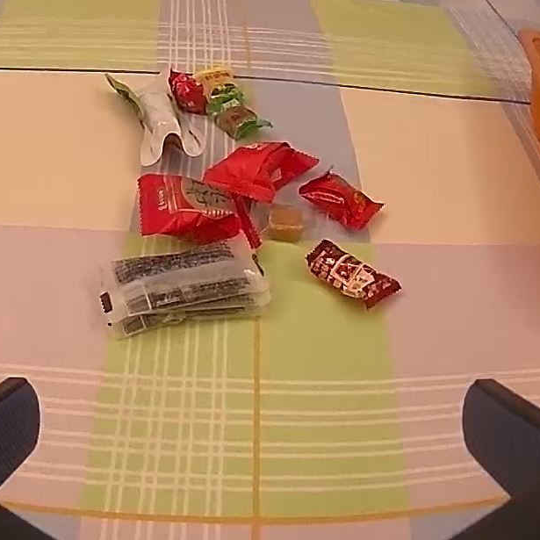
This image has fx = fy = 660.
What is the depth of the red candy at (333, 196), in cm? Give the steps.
Physical span ~ 4.4 cm
Edges: (311, 181), (369, 220)
Span in the image = sqrt((369 - 311)**2 + (220 - 181)**2) = 70 px
Depth = focal length * physical span / span in the image = 660 * 4.4 / 70 = 41.5 cm
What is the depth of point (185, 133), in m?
0.429
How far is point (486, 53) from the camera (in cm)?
60.3
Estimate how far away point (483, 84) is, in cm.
55.7
